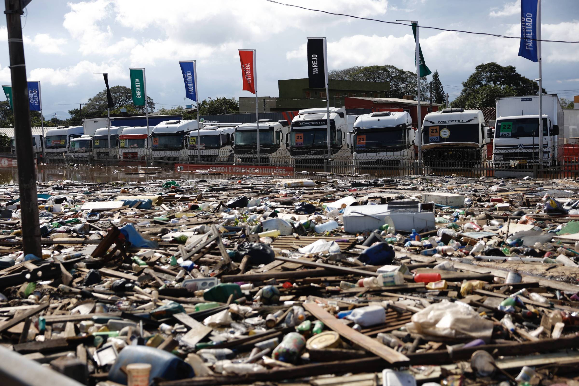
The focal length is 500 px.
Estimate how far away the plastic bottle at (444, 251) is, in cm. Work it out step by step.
Edge pixels: (435, 248), (454, 250)
Physical size ≈ 25.3 cm
Size in pixels = √((454 - 435)² + (250 - 248)²) = 19 px
Distance = focal length × physical size / size in pixels = 500 × 25.3 / 19 = 665.8 cm
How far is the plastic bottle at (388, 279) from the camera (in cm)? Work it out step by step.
Edge pixels: (376, 279), (403, 276)
Physical size ≈ 26.5 cm
Size in pixels = √((403 - 376)² + (279 - 276)²) = 27 px
Distance = focal length × physical size / size in pixels = 500 × 26.5 / 27 = 490.7 cm
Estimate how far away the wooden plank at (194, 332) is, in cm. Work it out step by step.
Edge pixels: (173, 314), (207, 334)
Physical size ≈ 31.1 cm
Size in pixels = √((207 - 173)² + (334 - 314)²) = 39 px
Distance = focal length × physical size / size in pixels = 500 × 31.1 / 39 = 398.7 cm
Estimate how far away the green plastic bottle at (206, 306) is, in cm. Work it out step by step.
Edge pixels: (194, 308), (220, 303)
Physical size ≈ 23.1 cm
Size in pixels = √((220 - 194)² + (308 - 303)²) = 26 px
Distance = focal length × physical size / size in pixels = 500 × 23.1 / 26 = 444.2 cm
